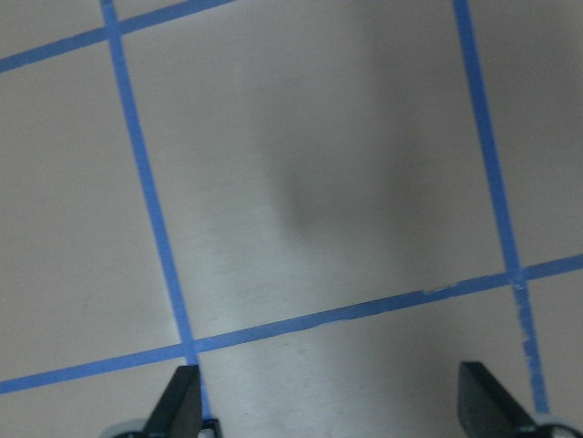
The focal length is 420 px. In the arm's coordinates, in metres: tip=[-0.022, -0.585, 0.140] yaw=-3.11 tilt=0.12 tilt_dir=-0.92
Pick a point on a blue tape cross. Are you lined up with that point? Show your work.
Blue tape cross: pixel (519, 285)
Going straight down, the gripper lands at: (327, 296)
Gap right in the image ≈ 0.134 m
Gap up in the image ≈ 0.006 m
Image right, in the arm's axes = (cos(yaw), sin(yaw)) = (cos(-3.11), sin(-3.11)) = (-1.000, -0.032)
Image up, in the arm's axes = (-sin(yaw), cos(yaw)) = (0.032, -1.000)
Move = gap right × image right + gap up × image up = 0.134 × (-1.000, -0.032) + 0.006 × (0.032, -1.000) = (-0.134, -0.010) m
New position = tip + move = (-0.022, -0.585) + (-0.134, -0.010) = (-0.156, -0.595) m
Length of the move = √((-0.134)² + (-0.010)²) = 0.134 m
Lined up (within 0.02 m)? 0.134 ≥ 0.02, so no
